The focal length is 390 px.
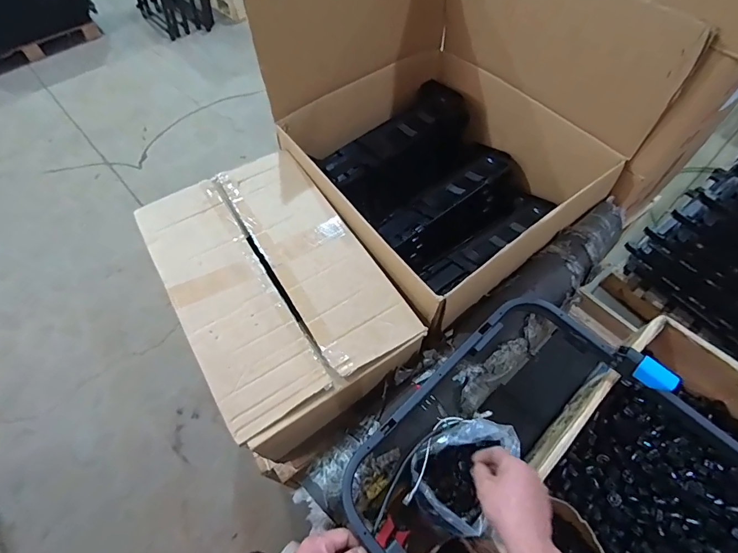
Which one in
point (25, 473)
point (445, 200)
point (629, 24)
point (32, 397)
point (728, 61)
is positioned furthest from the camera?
point (32, 397)

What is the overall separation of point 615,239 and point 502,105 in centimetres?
45.3

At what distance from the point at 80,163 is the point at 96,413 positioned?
1425 mm

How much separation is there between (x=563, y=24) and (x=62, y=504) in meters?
2.012

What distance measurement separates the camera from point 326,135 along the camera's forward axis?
3.120 feet

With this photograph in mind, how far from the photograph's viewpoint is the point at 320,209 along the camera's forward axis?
0.801 meters

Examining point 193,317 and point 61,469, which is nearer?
point 193,317

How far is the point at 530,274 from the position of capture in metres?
0.778

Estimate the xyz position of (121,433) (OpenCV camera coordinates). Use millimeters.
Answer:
(-913, 580, 1455)

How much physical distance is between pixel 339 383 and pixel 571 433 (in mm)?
379

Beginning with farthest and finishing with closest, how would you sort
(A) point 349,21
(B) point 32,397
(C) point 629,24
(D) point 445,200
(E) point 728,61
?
(B) point 32,397 > (D) point 445,200 > (A) point 349,21 > (C) point 629,24 > (E) point 728,61

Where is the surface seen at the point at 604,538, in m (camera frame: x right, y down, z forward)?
(0.392, 0.436, 0.658)

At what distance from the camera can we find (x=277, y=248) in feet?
2.477

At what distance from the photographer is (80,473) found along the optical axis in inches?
54.78

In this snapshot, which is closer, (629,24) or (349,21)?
(629,24)

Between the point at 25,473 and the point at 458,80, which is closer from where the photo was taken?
the point at 458,80

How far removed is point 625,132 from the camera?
80.3 centimetres

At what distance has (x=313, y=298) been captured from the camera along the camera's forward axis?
70.2cm

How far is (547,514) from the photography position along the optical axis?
19.42 inches

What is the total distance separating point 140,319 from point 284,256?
4.341ft

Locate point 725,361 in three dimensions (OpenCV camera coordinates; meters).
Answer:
(0.636, 0.151, 0.703)

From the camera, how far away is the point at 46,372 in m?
1.678

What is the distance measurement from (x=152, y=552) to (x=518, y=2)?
185.4cm
